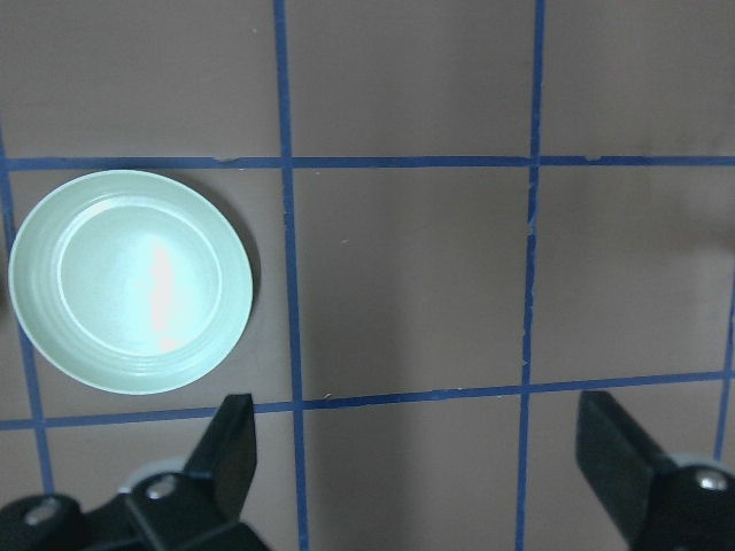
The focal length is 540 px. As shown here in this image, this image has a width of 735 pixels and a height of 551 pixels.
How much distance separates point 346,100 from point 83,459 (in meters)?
0.418

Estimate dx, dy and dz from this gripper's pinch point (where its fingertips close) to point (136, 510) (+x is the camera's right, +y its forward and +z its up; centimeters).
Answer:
(-5.4, -6.5, -0.3)

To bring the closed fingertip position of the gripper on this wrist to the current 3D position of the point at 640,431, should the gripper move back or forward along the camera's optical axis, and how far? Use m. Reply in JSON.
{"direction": "back", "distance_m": 0.038}

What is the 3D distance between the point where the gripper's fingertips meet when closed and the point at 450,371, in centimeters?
40.1

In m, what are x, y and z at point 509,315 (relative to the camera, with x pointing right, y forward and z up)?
(0.136, 0.550, -0.042)

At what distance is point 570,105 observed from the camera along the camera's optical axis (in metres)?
0.525

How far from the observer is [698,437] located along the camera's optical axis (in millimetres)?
615

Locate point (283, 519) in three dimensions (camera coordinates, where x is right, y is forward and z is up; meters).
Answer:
(-0.096, 0.551, -0.252)

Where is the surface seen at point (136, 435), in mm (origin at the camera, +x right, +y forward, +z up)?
(-229, 511, -154)

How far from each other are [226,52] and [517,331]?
1.259 feet

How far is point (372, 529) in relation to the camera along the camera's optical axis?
0.569 metres

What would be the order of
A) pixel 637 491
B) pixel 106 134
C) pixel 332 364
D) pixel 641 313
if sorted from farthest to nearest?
pixel 641 313
pixel 332 364
pixel 106 134
pixel 637 491

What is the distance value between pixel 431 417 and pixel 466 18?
0.390m

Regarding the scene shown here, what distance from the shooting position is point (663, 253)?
1.865 ft

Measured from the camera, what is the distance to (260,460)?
53.5 cm

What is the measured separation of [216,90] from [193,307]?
0.194m

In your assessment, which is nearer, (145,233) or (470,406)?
(145,233)

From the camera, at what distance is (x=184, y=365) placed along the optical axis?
19.30 inches

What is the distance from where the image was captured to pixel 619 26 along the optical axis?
1.708 feet

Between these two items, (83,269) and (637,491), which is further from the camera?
(83,269)

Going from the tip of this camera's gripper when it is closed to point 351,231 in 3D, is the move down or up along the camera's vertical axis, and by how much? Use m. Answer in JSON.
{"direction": "up", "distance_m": 0.080}

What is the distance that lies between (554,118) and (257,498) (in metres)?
0.480

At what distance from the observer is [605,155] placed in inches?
21.24

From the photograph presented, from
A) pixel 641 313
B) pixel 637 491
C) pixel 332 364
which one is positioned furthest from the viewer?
pixel 641 313

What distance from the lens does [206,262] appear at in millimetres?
485

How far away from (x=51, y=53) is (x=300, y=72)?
0.206 meters

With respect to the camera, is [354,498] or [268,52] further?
[354,498]
